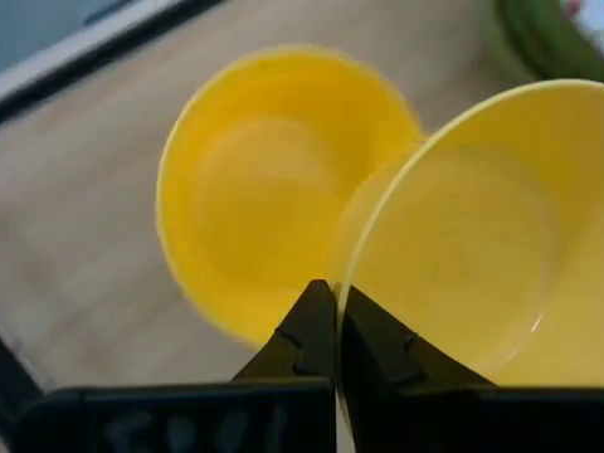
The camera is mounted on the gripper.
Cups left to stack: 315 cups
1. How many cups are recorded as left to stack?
315 cups
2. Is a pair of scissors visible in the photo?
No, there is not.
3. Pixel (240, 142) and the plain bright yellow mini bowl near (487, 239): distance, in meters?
approximately 0.141 metres
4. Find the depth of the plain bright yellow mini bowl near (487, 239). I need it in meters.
approximately 0.153 metres
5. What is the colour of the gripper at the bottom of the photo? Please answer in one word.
Black
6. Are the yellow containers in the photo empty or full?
They are empty.
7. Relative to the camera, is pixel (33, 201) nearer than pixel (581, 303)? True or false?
false
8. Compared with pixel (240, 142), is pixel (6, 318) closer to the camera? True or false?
false
